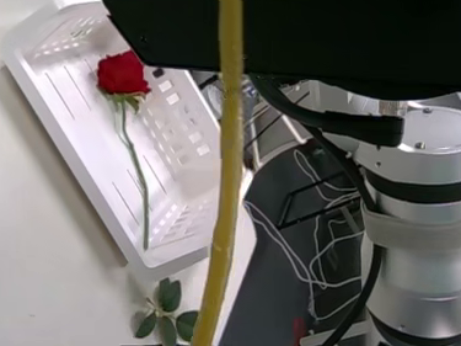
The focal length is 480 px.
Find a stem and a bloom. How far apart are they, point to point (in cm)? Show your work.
Stem: pixel (127, 139), depth ~ 75.0 cm
Bloom: pixel (121, 74), depth ~ 73.8 cm
Offset across the image ~ 10.0 cm
Depth offset = 75.0 - 73.8 = 1.2 cm
Straight-line distance = sqrt(offset across the image**2 + depth offset**2) = sqrt(10.0**2 + 1.2**2) = 10.1 cm
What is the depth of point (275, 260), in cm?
281.2
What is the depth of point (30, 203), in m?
0.552
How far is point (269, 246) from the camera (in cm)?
282.2
